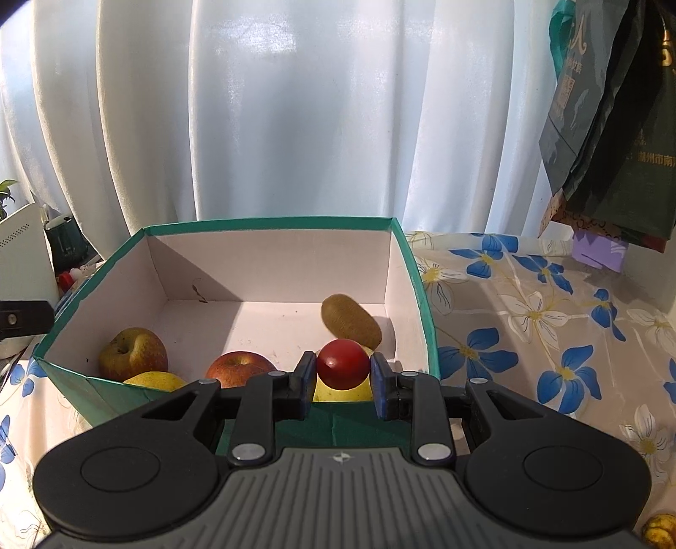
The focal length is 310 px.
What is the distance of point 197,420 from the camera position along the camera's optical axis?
0.211ft

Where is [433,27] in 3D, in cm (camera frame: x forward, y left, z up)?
(32.0, -13.0, 36.2)

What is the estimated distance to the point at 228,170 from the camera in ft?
1.405

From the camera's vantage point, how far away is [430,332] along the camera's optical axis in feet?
0.579

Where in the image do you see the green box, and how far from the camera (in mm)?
(262,223), 307 mm

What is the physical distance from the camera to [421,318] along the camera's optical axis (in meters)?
0.197

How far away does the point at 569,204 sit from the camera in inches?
12.06

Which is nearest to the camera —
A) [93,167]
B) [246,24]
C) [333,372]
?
[333,372]

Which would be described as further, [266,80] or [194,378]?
[266,80]

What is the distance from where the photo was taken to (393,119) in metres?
0.412

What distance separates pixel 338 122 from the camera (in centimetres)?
41.4

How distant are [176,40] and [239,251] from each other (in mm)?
336

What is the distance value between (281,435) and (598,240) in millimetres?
411

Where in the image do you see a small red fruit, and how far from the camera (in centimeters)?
(343, 363), 13.1 centimeters

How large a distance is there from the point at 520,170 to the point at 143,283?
1.892 ft

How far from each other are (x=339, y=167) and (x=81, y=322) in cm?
39.9

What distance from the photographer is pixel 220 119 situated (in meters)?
0.375

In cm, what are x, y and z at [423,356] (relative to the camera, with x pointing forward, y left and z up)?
(18.4, -5.0, -4.4)
